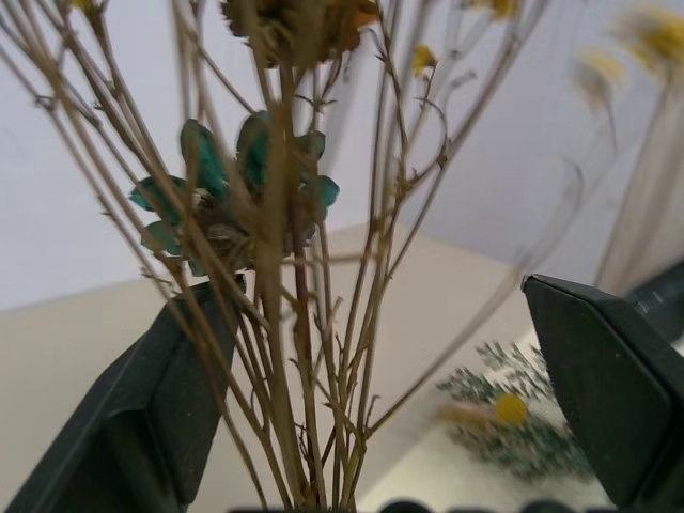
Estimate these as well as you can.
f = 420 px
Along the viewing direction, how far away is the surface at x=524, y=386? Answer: 39.8 centimeters
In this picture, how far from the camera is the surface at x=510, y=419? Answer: 35.4 centimeters
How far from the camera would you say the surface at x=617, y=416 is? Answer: 6.9 centimeters
